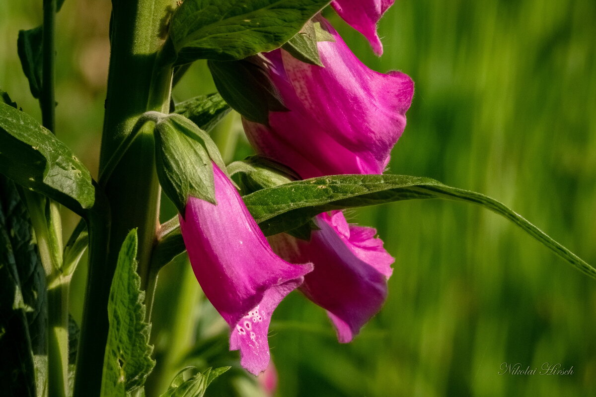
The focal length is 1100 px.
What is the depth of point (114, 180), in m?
0.24
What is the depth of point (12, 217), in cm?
26.4
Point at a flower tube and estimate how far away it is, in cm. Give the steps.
Pixel: (237, 269)
Edges: (214, 164), (267, 363)
Size in the image = √((267 - 214)² + (363 - 164)²) = 206 px
Physical size ≈ 4.4 cm
Distance = focal length × physical size / size in the image = 1100 × 4.4 / 206 = 23.5 cm
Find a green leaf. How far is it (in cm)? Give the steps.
Pixel: (185, 160)
Edges: (173, 115), (195, 197)
Size in the image = √((195 - 173)² + (197 - 115)²) = 85 px
Physical size ≈ 1.8 cm
Distance = focal length × physical size / size in the image = 1100 × 1.8 / 85 = 23.3 cm
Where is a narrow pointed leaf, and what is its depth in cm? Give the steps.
Pixel: (32, 57)
Edges: (29, 29), (35, 97)
Size in the image = √((35 - 29)² + (97 - 29)²) = 68 px
Physical size ≈ 1.8 cm
Distance = focal length × physical size / size in the image = 1100 × 1.8 / 68 = 29.1 cm
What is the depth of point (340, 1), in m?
0.24
